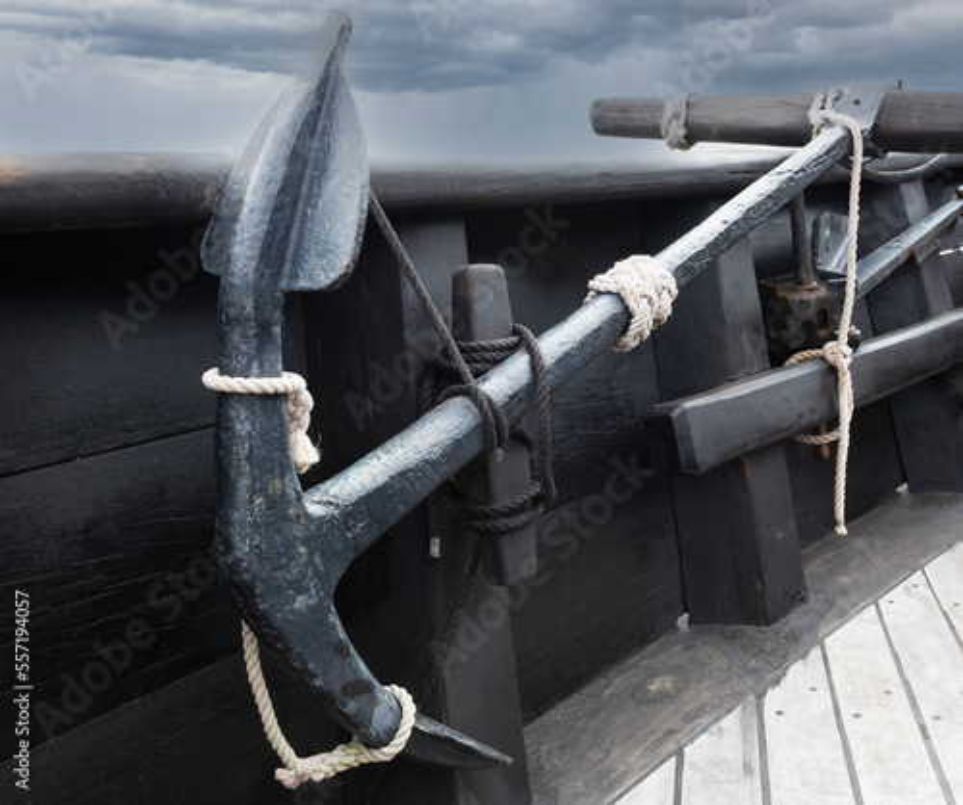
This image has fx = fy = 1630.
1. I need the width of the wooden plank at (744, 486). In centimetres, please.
Approx. 21.8 centimetres.
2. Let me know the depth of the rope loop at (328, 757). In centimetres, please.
Approx. 212.6 centimetres.
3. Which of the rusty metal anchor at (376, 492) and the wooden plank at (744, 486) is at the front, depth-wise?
The rusty metal anchor.
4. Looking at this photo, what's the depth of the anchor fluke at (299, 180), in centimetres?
Approx. 196.4 centimetres.
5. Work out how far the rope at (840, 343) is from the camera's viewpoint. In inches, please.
Approx. 129.2 inches.
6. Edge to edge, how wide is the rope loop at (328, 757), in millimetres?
Approx. 192 millimetres.
